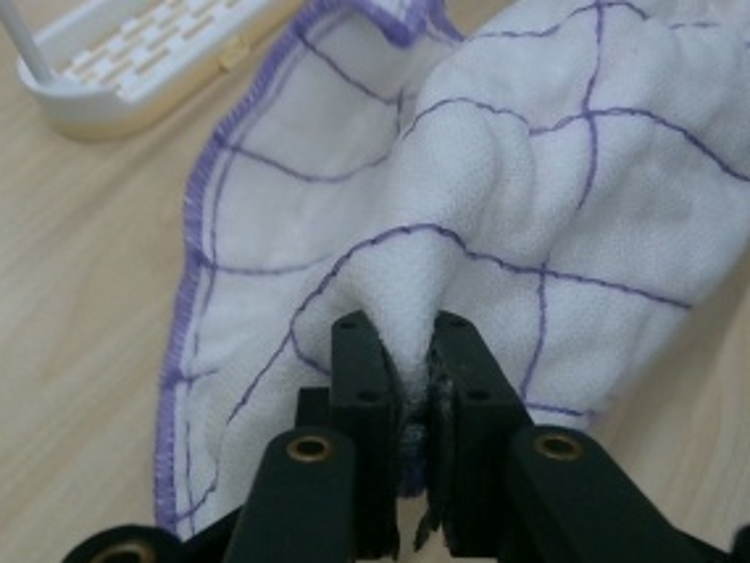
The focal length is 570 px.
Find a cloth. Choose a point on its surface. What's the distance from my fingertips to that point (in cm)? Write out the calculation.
Where the fingertips would meet: pixel (401, 353), depth ~ 11.4 cm
Cloth: pixel (517, 177), depth ~ 12.6 cm
Ahead = object depth - fingertip depth = 12.6 - 11.4 = 1.2 cm
Right of the fingertips ~ 2.7 cm
Down from the fingertips ~ -3.8 cm
Distance = sqrt(ahead**2 + right**2 + down**2) = sqrt(1.2**2 + 2.7**2 + (-3.8)**2) = 4.8 cm
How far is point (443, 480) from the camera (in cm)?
8.2
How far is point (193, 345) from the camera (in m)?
0.187
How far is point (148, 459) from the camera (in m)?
0.178
